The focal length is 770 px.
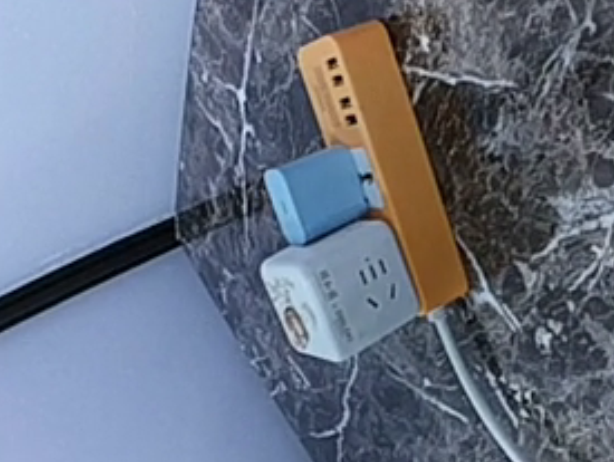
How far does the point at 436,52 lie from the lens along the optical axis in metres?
0.363

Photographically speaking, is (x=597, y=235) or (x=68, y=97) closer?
(x=597, y=235)

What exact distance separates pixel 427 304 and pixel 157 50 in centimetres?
38.4

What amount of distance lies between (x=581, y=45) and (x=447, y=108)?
0.326ft

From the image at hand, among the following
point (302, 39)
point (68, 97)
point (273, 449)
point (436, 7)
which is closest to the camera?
point (436, 7)

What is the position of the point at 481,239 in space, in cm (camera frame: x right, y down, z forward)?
(9.0, 0.4, 38.8)

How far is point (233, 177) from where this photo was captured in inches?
26.31

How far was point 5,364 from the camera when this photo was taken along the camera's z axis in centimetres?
85.8

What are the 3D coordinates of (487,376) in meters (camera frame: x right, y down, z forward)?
(0.105, 0.085, 0.432)

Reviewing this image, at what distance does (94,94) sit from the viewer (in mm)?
675

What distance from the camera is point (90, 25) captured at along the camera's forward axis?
0.596m

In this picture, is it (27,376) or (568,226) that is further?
(27,376)

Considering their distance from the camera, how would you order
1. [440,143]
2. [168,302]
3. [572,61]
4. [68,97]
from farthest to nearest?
[168,302] → [68,97] → [440,143] → [572,61]

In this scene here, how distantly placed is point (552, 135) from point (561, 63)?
3.4 centimetres

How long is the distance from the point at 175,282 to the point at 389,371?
1.486 feet

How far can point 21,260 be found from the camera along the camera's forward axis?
2.737ft

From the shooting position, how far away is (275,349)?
75.6 cm

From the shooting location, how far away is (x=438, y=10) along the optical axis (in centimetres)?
35.0

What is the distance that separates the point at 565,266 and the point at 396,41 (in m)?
0.146

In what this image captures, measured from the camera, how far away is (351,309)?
1.254 feet

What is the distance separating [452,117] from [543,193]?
65mm

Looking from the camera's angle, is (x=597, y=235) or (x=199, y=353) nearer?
(x=597, y=235)

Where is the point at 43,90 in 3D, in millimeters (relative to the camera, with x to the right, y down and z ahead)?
(-228, -123, 630)
